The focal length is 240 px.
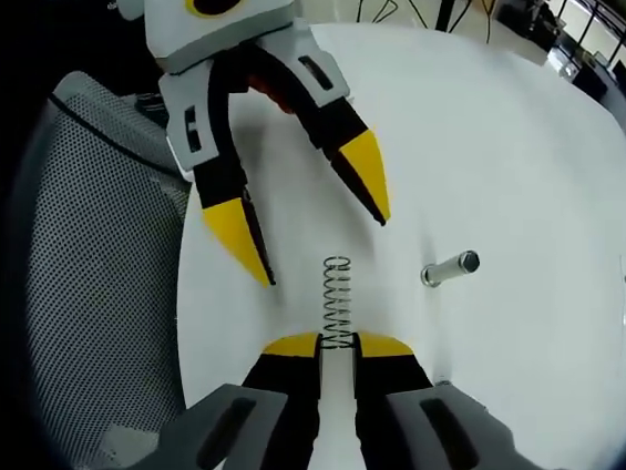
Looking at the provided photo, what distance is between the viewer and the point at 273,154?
203mm

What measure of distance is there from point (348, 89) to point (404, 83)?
0.173 meters

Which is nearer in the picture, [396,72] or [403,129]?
[403,129]

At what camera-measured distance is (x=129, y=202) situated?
0.153 metres

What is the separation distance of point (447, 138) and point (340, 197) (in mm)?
128

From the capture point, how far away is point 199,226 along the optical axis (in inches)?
7.45

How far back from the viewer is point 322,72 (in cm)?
10.5

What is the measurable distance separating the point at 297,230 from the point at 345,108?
0.096 m

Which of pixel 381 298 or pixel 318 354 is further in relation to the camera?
pixel 381 298

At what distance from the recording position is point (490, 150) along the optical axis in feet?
0.590

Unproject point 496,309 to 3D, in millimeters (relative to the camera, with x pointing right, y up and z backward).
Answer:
(143, -60, -136)

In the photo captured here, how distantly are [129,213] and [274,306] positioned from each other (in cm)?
14.6

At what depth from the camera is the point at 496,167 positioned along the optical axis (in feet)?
0.568

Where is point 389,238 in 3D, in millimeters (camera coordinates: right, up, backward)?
(56, -3, -166)

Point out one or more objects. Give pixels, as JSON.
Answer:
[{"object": "thin steel coil spring", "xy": [338, 297]}]

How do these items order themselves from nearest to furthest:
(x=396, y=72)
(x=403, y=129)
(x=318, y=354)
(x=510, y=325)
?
(x=318, y=354) < (x=510, y=325) < (x=403, y=129) < (x=396, y=72)

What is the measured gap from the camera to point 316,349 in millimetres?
92

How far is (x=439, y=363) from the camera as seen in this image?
132 millimetres
